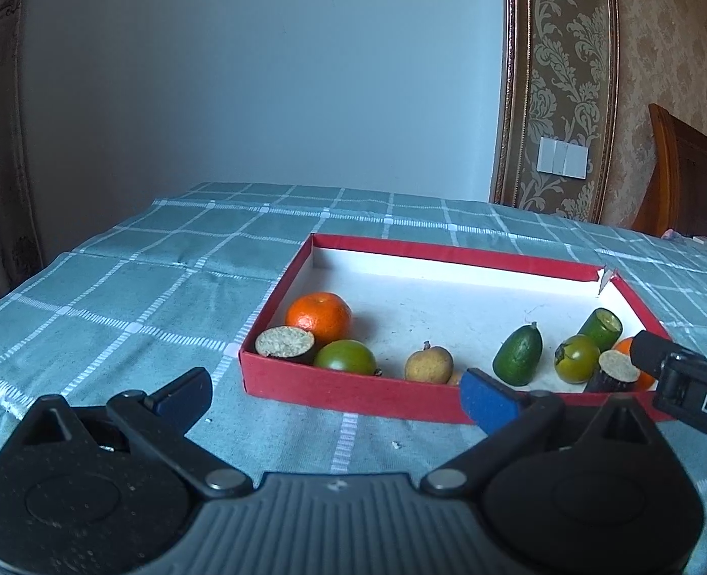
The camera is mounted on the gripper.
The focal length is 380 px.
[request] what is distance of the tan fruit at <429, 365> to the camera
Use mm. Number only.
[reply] 210
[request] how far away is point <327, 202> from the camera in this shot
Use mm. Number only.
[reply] 594
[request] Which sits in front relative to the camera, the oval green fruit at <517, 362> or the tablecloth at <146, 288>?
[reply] oval green fruit
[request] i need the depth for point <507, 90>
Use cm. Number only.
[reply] 72.9
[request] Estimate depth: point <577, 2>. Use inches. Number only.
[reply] 25.1
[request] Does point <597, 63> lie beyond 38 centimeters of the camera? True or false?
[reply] True.
